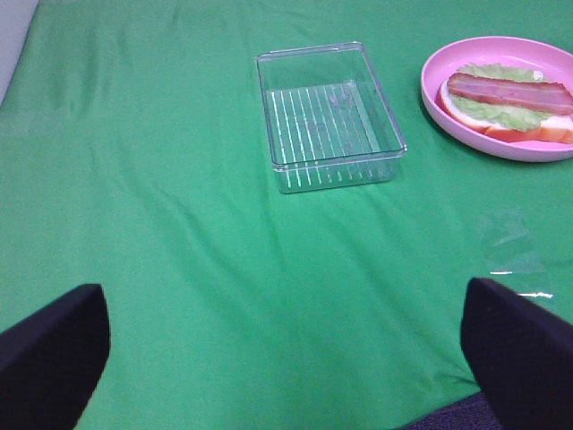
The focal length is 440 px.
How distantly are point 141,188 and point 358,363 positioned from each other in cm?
27.9

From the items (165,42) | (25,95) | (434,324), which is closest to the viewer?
(434,324)

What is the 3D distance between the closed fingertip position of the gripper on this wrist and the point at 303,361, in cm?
25.0

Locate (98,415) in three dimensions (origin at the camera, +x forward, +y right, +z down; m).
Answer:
(0.331, -0.138, 0.163)

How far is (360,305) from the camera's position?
0.377 meters

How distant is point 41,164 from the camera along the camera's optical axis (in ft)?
1.633

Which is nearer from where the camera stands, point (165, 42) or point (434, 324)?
point (434, 324)

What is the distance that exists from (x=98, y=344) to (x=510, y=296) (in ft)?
0.334

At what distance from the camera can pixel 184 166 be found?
1.602 feet

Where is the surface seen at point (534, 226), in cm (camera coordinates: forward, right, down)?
(42.1, 23.6, 2.9)

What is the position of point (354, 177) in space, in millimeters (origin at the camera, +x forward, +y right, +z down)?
(452, 71, -18)

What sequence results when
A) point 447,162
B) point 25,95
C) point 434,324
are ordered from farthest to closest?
point 25,95 > point 447,162 > point 434,324

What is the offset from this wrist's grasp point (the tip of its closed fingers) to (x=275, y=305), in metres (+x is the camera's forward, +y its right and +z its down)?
(0.259, -0.008, 0.063)

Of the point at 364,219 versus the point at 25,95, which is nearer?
the point at 364,219

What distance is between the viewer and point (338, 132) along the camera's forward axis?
0.512 meters

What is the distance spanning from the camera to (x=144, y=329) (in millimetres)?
372

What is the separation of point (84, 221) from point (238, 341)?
0.205m

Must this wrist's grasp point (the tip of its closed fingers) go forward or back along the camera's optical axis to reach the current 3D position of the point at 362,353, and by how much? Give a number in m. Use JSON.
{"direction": "forward", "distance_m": 0.231}

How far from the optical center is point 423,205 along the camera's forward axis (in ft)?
1.449

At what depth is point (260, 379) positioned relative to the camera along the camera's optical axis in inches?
13.48

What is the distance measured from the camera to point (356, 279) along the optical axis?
1.286 ft

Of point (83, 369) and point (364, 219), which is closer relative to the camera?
point (83, 369)

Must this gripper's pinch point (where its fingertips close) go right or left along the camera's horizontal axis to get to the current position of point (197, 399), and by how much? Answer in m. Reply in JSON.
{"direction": "left", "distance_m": 0.066}

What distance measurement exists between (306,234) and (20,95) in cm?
42.8

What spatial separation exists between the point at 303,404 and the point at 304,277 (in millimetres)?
105

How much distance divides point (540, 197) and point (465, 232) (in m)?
0.092

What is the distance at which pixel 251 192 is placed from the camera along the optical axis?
46.1 centimetres
